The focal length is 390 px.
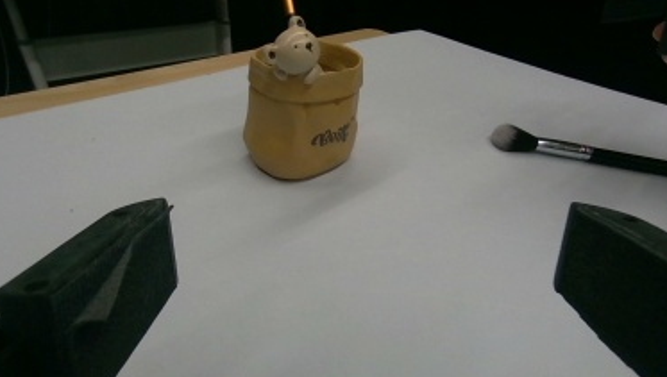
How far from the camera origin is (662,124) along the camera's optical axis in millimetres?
425

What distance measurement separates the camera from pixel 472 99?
1.436 ft

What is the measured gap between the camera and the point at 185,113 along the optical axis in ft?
1.15

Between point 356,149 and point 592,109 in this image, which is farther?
point 592,109

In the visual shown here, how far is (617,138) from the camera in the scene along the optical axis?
0.39 metres

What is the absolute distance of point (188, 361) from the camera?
16.5 centimetres

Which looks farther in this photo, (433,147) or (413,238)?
(433,147)

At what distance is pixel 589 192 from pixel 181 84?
38.7 centimetres

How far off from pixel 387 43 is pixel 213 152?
377 millimetres

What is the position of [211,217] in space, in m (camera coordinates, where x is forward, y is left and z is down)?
(0.242, 0.076, 0.018)

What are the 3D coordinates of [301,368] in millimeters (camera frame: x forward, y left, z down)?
(168, 14, 79)

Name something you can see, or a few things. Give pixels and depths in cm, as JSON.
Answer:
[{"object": "black-handled makeup brush", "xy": [583, 154], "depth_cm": 33.5}, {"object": "cup", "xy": [304, 115], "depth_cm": 24.9}]

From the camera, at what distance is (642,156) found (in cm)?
36.3

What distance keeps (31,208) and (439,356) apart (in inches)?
9.79

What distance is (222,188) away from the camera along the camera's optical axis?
266 millimetres

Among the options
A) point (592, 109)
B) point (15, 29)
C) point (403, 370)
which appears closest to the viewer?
point (403, 370)

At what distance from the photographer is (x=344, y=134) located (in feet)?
0.91
